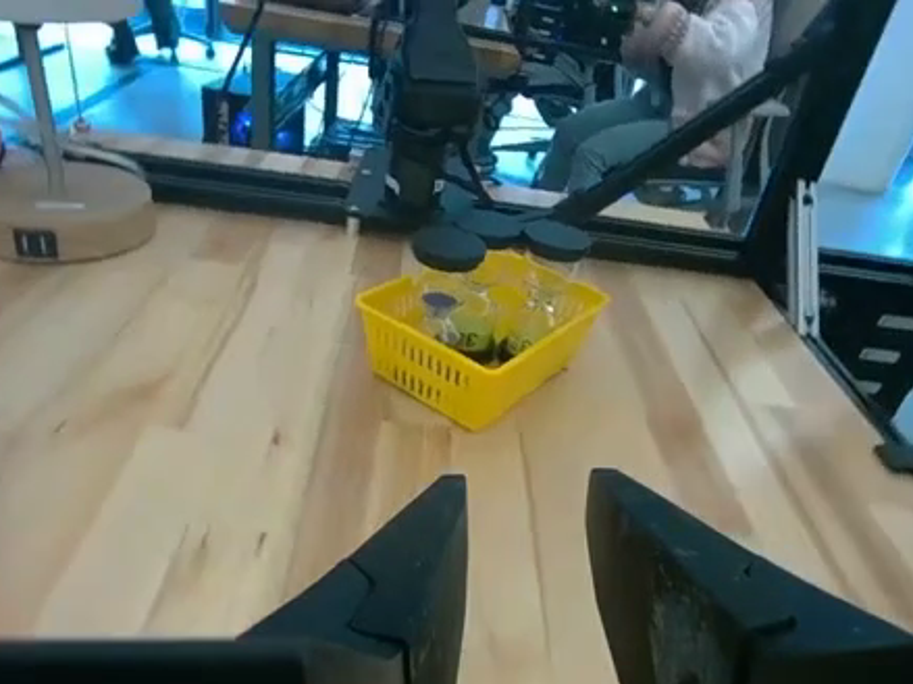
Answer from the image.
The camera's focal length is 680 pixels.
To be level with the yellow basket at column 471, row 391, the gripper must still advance 28 cm.
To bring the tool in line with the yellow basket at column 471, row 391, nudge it left.
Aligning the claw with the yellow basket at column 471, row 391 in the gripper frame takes 1 cm left and 9 cm down.
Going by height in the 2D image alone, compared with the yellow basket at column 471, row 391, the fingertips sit lower.
